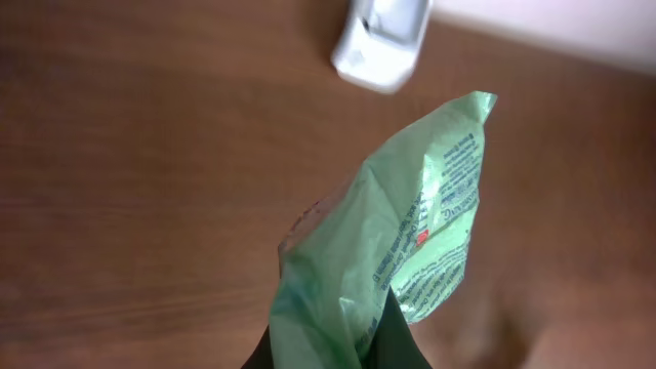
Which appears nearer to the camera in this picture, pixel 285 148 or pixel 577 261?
pixel 285 148

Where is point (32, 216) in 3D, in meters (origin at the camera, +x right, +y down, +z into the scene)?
(-0.270, 0.028, 0.299)

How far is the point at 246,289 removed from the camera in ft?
1.152

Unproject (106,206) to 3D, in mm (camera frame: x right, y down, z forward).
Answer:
(-217, 20, 320)

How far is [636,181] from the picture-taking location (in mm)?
622

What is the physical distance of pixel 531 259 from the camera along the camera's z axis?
1.627ft

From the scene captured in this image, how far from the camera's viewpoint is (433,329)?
418 millimetres

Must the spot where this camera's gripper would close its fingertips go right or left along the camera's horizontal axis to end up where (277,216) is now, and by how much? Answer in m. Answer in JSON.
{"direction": "left", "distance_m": 0.058}

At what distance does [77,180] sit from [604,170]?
0.789 meters

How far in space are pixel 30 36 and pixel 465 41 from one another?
1.835 feet

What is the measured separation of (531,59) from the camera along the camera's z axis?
57.8 centimetres

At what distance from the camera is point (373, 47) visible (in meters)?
0.391

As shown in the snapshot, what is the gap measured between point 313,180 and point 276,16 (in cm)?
21.6

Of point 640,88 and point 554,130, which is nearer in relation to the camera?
point 554,130

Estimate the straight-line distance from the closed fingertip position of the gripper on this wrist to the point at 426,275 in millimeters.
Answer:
32

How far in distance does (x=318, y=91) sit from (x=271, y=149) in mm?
100

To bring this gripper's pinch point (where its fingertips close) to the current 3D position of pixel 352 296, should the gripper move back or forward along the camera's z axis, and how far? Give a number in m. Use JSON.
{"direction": "back", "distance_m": 0.024}

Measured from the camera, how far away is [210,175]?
36.0cm

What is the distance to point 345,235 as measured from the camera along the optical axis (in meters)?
0.078

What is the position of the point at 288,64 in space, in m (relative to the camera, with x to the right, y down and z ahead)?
(-0.052, -0.153, 0.416)

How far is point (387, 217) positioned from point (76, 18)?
0.421m

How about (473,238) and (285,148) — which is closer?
(285,148)

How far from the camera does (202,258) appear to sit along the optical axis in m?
0.342

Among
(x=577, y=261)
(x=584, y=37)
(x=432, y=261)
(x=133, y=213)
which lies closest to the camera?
(x=432, y=261)

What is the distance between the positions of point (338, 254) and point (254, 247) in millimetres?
302

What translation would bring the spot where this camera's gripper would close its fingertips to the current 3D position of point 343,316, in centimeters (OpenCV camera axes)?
(0.4, -0.7, -2.6)

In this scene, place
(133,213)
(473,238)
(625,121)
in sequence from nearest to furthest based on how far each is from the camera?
(133,213) < (473,238) < (625,121)
